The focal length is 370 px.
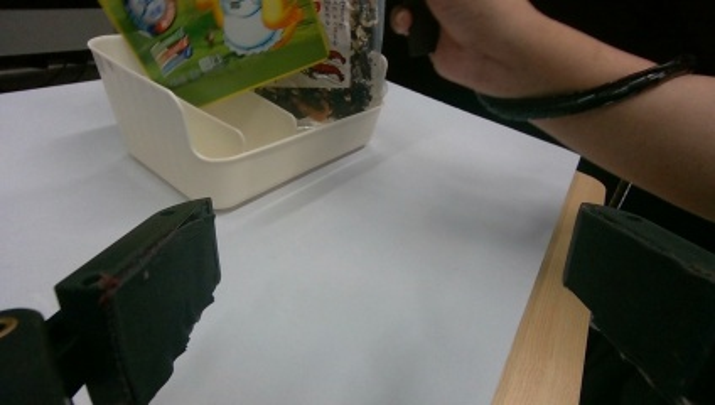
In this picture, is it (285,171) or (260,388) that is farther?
(285,171)

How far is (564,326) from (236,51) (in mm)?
320

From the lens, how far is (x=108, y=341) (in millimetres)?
55

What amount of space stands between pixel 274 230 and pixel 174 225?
0.657ft

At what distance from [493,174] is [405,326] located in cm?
25.0

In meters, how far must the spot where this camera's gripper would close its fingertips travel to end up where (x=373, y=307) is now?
0.132

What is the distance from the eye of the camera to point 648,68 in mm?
221

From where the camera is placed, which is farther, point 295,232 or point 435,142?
point 435,142

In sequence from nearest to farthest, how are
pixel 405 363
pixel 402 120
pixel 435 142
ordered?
1. pixel 405 363
2. pixel 435 142
3. pixel 402 120

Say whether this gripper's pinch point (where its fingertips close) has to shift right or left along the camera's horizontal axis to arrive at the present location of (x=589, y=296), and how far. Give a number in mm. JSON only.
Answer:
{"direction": "right", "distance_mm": 42}

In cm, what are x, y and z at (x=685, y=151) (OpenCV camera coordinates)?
(20.4, -3.2, 22.6)

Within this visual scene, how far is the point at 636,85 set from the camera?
0.723 feet

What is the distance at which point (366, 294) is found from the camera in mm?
239

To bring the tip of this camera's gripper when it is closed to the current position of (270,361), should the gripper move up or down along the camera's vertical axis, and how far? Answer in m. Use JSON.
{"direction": "down", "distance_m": 0.075}

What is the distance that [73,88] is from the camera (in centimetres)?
39.4

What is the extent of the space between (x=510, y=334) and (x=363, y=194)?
0.535 ft

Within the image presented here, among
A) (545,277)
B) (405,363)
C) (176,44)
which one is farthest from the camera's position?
(545,277)

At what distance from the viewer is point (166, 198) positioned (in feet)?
0.913

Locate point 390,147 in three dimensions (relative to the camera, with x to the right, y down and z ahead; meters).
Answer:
(0.037, -0.063, 0.419)

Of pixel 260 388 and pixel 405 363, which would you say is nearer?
pixel 260 388

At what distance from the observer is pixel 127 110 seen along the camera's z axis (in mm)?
266

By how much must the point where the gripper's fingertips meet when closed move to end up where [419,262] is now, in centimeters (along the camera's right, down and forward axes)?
(3.6, 3.7, 15.9)

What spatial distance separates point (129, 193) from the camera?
275 millimetres

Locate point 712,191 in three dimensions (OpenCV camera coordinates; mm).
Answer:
(226, -7, 232)

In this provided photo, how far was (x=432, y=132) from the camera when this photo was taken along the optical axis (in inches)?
18.71

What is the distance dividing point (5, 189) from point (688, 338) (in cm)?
36.0

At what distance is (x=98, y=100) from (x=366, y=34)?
11.40 inches
